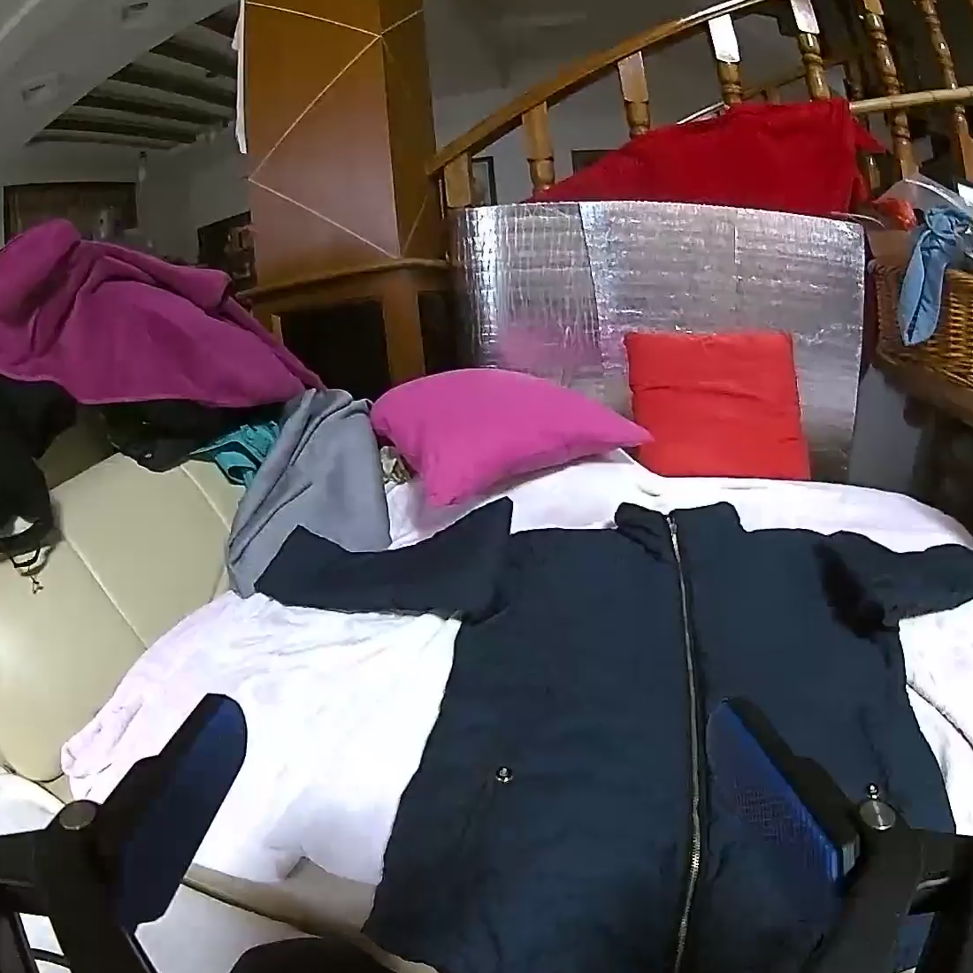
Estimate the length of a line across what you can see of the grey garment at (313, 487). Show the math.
Real size: about 23.3 cm
Endpoints: (240, 499), (382, 477)
Size in the image = sqrt((382 - 240)^2 + (499 - 477)^2) = 144 px
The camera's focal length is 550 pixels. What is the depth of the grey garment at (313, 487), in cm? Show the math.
Distance = focal length * real size / size in the image = 550 * 23.3 / 144 = 89.0 cm
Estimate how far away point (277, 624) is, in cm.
65.2
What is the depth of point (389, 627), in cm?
61.5
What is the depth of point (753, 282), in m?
1.021
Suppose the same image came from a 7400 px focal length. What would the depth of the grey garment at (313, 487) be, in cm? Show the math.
Distance = focal length * real size / size in the image = 7400 * 23.3 / 144 = 1197.4 cm
